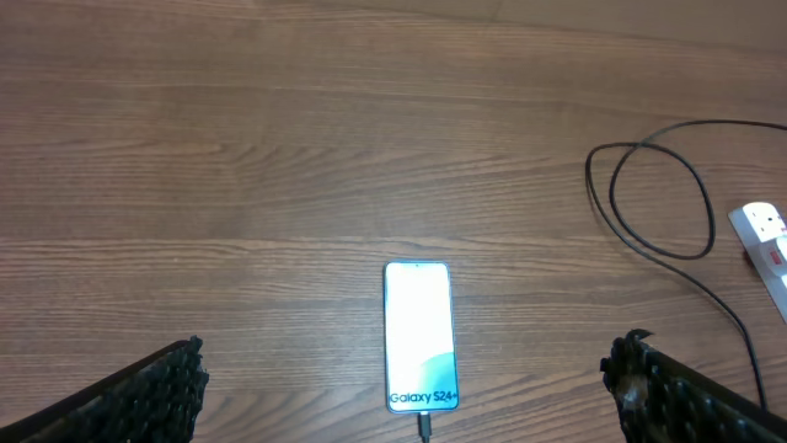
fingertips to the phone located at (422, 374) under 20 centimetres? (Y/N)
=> N
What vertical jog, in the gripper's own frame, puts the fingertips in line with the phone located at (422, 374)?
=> down by 25.6 centimetres
